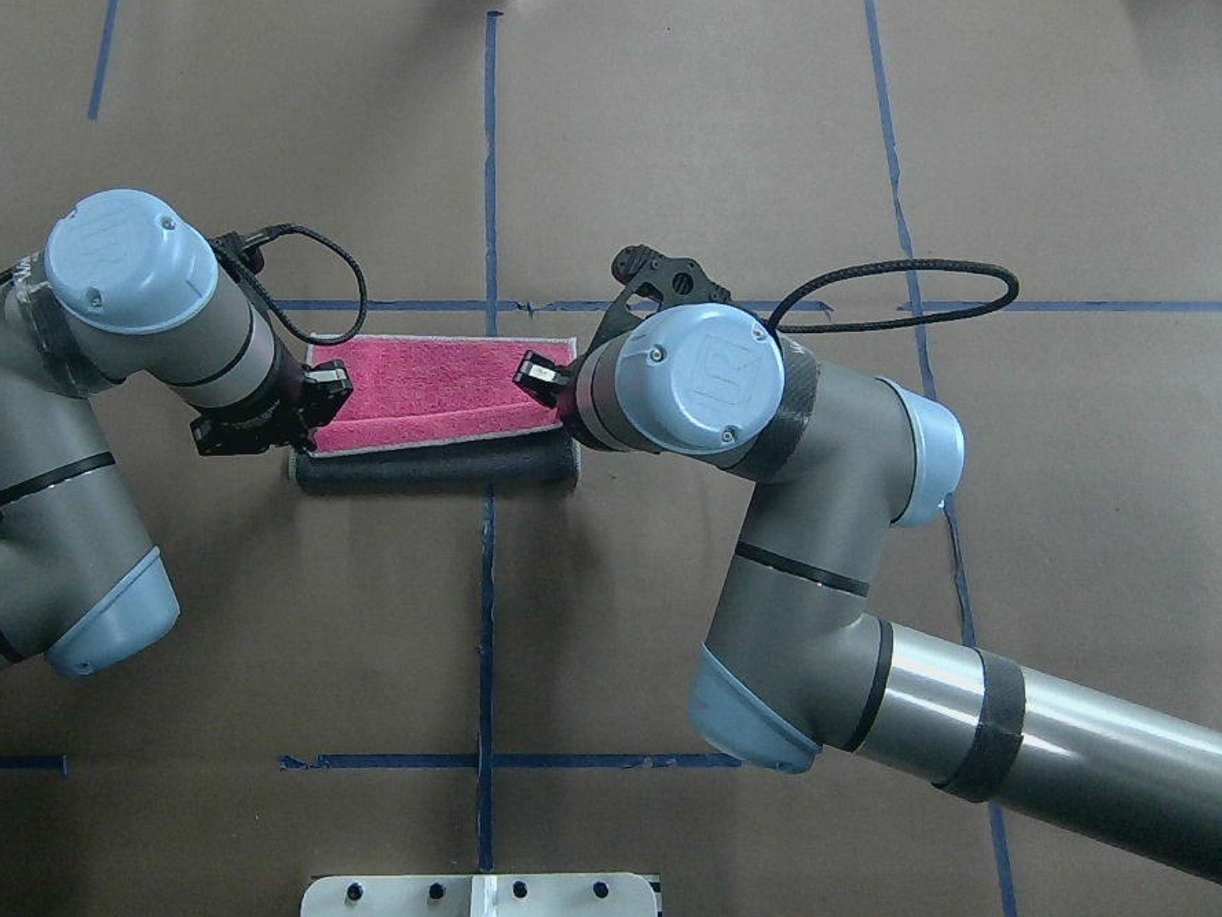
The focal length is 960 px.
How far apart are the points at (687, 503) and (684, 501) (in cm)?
0.3
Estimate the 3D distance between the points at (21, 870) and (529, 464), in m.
0.497
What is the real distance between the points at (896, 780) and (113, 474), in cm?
62.1
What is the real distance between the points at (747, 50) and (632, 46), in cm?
12.0
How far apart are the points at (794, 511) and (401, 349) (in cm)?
45.6
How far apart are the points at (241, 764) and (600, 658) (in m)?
0.296
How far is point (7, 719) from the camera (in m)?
0.762
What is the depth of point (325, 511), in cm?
82.7
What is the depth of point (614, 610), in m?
0.797
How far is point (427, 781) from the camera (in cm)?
75.2
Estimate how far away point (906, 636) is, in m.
0.516
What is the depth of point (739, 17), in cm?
102.1
